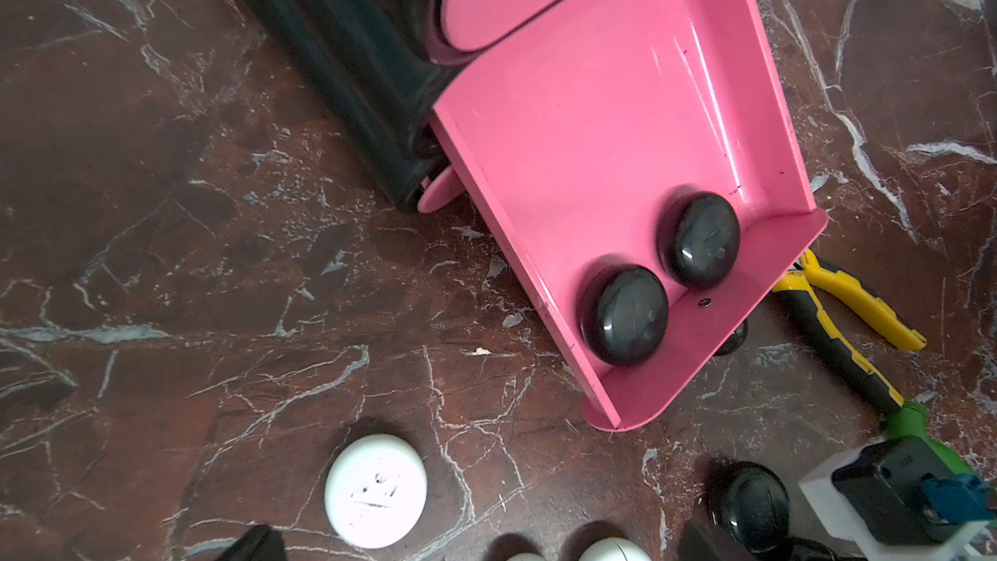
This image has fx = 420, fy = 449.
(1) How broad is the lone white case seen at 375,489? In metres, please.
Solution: 0.049 m
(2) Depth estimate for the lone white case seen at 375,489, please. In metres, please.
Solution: 0.201 m
